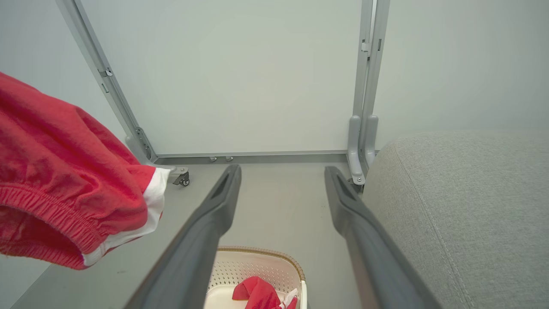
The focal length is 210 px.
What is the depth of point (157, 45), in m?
0.76
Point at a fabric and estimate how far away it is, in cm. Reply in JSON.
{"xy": [82, 195], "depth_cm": 16.9}
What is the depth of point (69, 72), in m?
0.65
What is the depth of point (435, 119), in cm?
77.5
